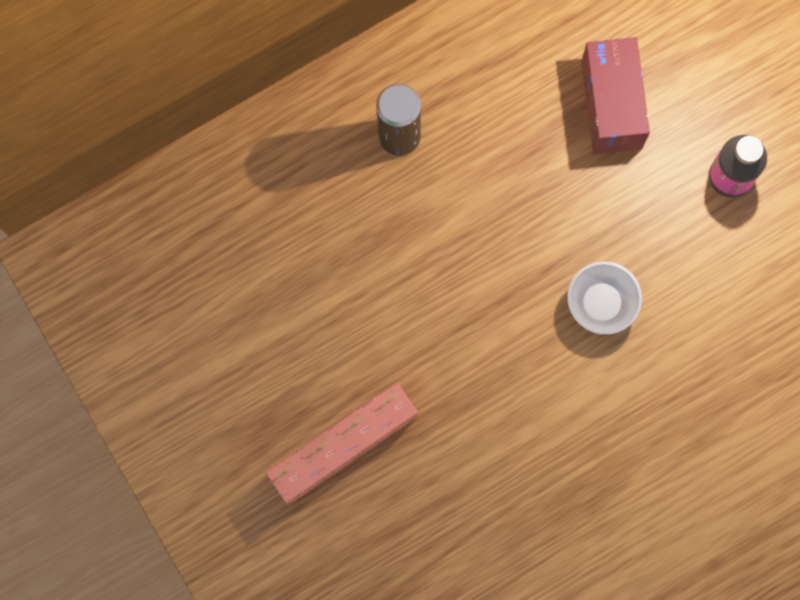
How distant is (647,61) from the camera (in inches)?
81.92

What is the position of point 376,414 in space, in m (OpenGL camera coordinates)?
(-0.028, -0.136, -1.960)

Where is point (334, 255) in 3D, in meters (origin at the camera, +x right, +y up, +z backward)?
(-0.081, 0.055, -2.037)

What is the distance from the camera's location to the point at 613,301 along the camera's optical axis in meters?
2.018

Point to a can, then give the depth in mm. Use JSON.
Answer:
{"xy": [399, 119], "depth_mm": 1930}

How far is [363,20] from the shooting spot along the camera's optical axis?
2.422 m

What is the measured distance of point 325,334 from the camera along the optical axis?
2.019 metres

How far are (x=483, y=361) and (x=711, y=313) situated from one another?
0.286 m

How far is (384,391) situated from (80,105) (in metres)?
0.555

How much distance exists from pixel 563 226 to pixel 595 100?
0.528 ft

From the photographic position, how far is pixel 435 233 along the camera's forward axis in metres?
2.041

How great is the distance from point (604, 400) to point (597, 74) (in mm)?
397

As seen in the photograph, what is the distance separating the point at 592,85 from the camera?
6.567 ft

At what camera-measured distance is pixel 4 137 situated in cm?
207.9

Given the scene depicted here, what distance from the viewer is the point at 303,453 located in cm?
195.2
